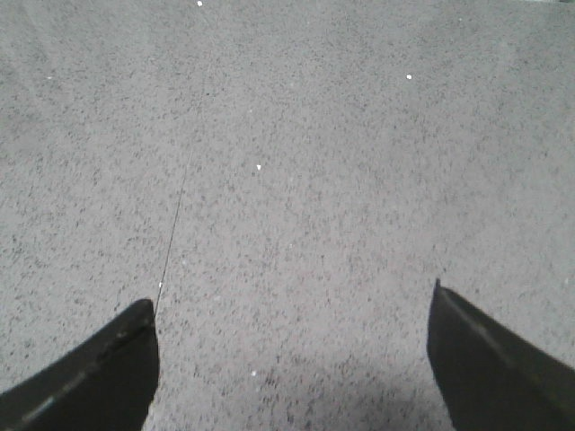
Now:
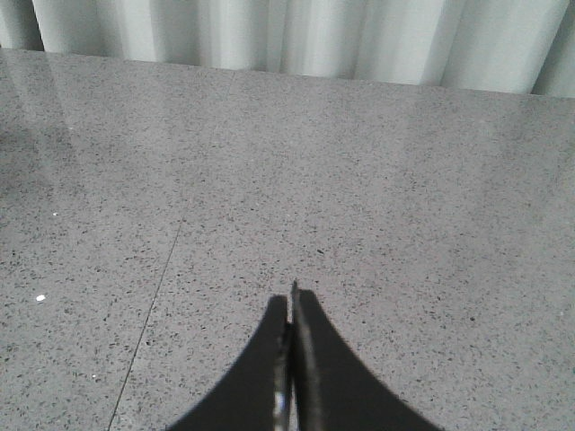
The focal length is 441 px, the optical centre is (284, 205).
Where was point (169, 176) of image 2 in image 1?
[162, 136]
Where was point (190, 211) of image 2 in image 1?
[187, 180]
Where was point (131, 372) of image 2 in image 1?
hidden
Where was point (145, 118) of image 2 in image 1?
[130, 58]
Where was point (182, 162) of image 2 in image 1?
[175, 117]
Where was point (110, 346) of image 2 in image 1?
hidden
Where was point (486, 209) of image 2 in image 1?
[499, 162]
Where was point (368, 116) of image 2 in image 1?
[377, 43]
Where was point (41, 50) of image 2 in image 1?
out of view
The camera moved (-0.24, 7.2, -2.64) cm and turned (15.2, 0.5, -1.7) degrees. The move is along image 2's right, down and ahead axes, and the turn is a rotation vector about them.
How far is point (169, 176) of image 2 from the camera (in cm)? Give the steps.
Same point in image 1: (162, 136)
Lens distortion: small
With the camera's turn undone = (162, 136) rotated by (-15.2, -0.5, 1.7) degrees = (159, 250)
Disparity in y = 250 - 176 = 74 px
Pixels from centre = 250 - 205 = 45 px
Depth = (focal length * move down - pixels from centre * move ahead) / disparity = (441 * 7.2 - 45 * (-2.64)) / 74 = (3175.2 - (-118.8)) / 74 = 3294 / 74 = 44.5 cm
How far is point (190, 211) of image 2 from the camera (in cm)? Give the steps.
Same point in image 1: (187, 180)
Lens distortion: small
With the camera's turn undone = (187, 180) rotated by (-15.2, -0.5, 1.7) degrees = (180, 295)
Disparity in y = 295 - 211 = 84 px
Pixels from centre = 295 - 205 = 90 px
Depth = (focal length * move down - pixels from centre * move ahead) / disparity = (441 * 7.2 - 90 * (-2.64)) / 84 = (3175.2 - (-237.6)) / 84 = 3412.8 / 84 = 40.6 cm
